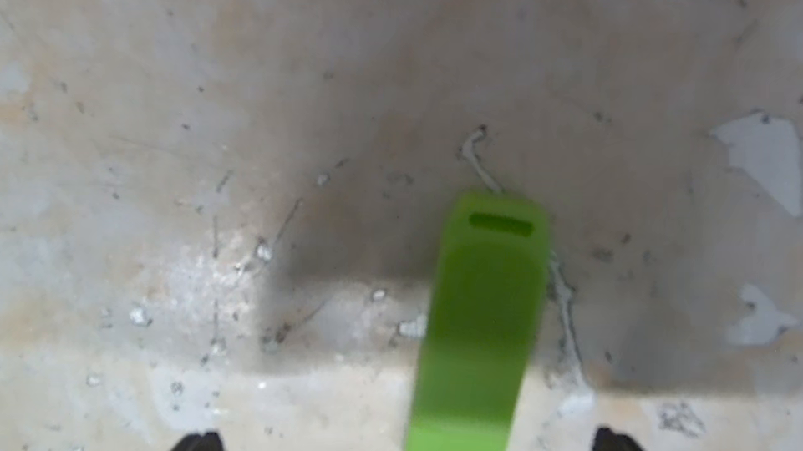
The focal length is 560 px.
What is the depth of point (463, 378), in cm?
9.5
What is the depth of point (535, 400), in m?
0.110
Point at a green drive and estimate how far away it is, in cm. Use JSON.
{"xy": [477, 342], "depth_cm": 9.3}
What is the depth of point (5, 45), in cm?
9.5
